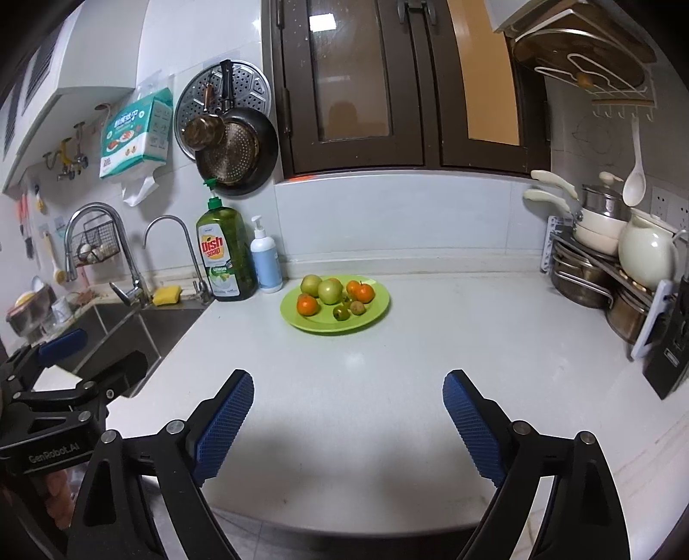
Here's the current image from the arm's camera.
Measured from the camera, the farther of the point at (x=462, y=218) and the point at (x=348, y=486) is the point at (x=462, y=218).
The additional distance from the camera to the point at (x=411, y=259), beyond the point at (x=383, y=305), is 0.14m.
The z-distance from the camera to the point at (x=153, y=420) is 0.29m.
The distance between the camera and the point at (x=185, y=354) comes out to 0.44m.
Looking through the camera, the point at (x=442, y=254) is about 0.63m away.
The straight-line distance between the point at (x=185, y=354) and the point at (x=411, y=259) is 0.55m.
